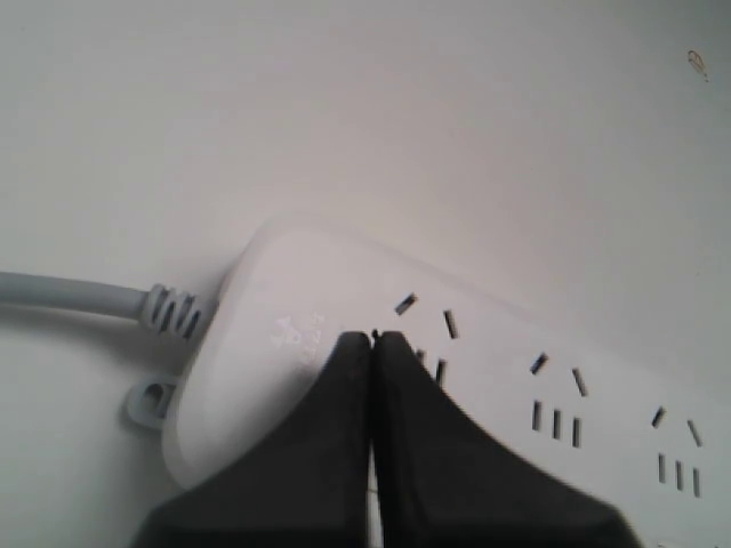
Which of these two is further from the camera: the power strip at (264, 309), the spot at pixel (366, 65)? The spot at pixel (366, 65).
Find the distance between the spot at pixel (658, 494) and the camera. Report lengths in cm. 16.4 cm.
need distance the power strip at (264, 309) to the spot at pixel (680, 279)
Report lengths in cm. 19.8 cm.
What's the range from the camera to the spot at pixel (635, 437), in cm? 17.0 cm.
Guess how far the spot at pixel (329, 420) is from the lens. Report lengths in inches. 3.2 in.
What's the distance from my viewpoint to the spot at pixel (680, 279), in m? 0.248 m.
